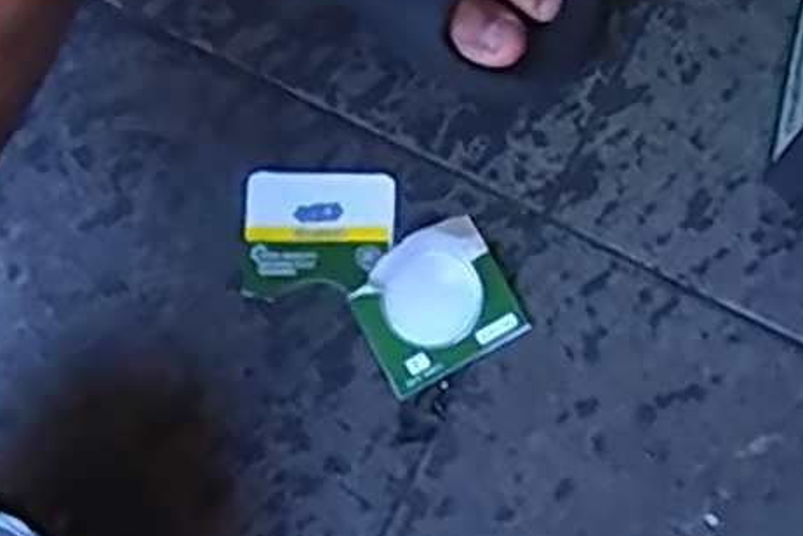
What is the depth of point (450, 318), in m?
0.50
